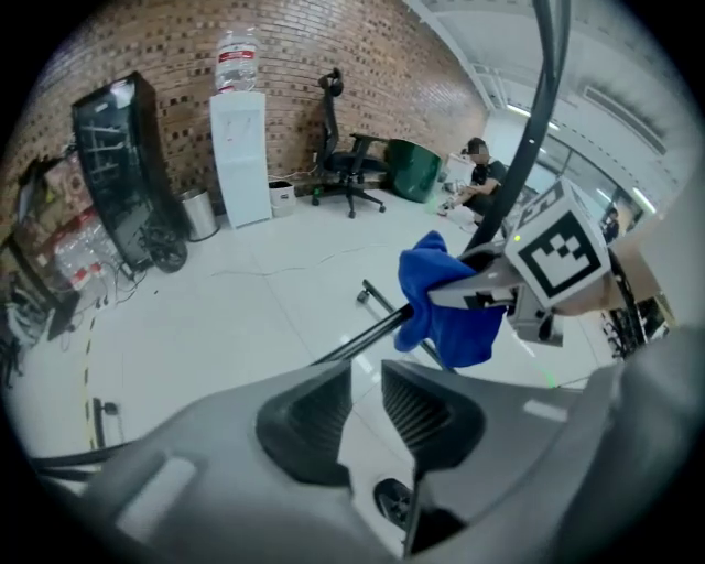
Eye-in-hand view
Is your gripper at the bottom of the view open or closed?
It is open, with a gap between its two jaws.
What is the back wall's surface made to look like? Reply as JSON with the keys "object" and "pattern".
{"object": "back wall", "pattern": "brick"}
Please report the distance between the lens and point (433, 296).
20.1 cm
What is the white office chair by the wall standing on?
The chair is black; it's on the pale floor.
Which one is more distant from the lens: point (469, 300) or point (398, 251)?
point (398, 251)
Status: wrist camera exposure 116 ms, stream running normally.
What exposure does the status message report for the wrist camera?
116 ms
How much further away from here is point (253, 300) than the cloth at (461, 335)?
41.9 cm
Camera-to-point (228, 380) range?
39.3 cm
